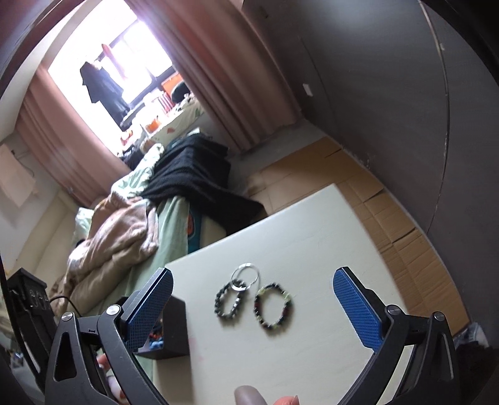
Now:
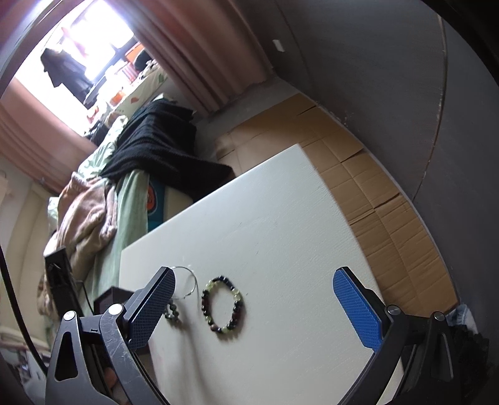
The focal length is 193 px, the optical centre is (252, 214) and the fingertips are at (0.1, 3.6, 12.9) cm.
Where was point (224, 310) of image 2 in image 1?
[274, 310]
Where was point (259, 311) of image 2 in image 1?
[305, 308]
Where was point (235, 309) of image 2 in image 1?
[285, 307]
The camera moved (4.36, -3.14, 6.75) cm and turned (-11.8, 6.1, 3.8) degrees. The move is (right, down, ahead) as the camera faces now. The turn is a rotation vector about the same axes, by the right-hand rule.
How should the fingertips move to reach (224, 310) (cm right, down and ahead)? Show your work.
Same point in image 1: (274, 310)
Lens distortion: large, but it has little effect on this depth
Without the rotation = (274, 310) rotated by (11.8, -6.1, -3.8) degrees = (257, 263)
Disparity in y = 263 - 310 = -47 px
Pixels from centre = 263 - 214 = 49 px
Depth = (focal length * move down - pixels from centre * move ahead) / disparity = (193 * (-3.14) - 49 * 6.75) / (-47) = (-606.02 - 330.75) / (-47) = -936.77 / (-47) = 19.9 cm
Right of the camera: about -3.2 cm
Down from the camera: about 11.0 cm
Offset = (right, down, depth) - fingertips = (-3.2, 11.0, 19.9) - (0.1, 3.6, 12.9) = (-3.3, 7.4, 7.0) cm
Between the fingers? no
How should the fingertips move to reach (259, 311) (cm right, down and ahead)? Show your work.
Same point in image 1: (305, 308)
Lens distortion: large, but it has little effect on this depth
Without the rotation = (305, 308) rotated by (11.8, -6.1, -3.8) degrees = (285, 259)
Disparity in y = 259 - 311 = -52 px
Pixels from centre = 259 - 214 = 45 px
Depth = (focal length * move down - pixels from centre * move ahead) / disparity = (193 * (-3.14) - 45 * 6.75) / (-52) = (-606.02 - 303.75) / (-52) = -909.77 / (-52) = 17.5 cm
Right of the camera: about 0.8 cm
Down from the camera: about 9.7 cm
Offset = (right, down, depth) - fingertips = (0.8, 9.7, 17.5) - (0.1, 3.6, 12.9) = (0.7, 6.1, 4.6) cm
Between the fingers? no
